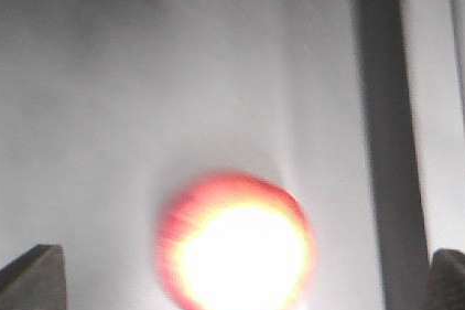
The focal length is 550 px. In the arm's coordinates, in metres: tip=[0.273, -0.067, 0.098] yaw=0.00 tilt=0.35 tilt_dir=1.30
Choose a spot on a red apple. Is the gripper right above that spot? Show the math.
Red apple: at (235, 250)
Spot straight below the gripper: (214, 205)
Error right in the picture ≈ 0.010 m
Error up in the picture ≈ -0.020 m
Picture right, in the arm's axes = (cos(yaw), sin(yaw)) = (cos(0.00), sin(0.00)) = (1.000, 0.000)
Picture up, in the arm's axes = (-sin(yaw), cos(yaw)) = (0.000, 1.000)
Move = error right × picture right + error up × picture up = 0.010 × (1.000, 0.000) + (-0.020) × (0.000, 1.000) = (0.010, -0.020) m
Target = tip + move = (0.273, -0.067) + (0.010, -0.020) = (0.283, -0.087) m
Distance to move = √(0.010² + (-0.020)²) = 0.022 m
Lined up (within 0.02 m)? 0.022 ≥ 0.02, so no
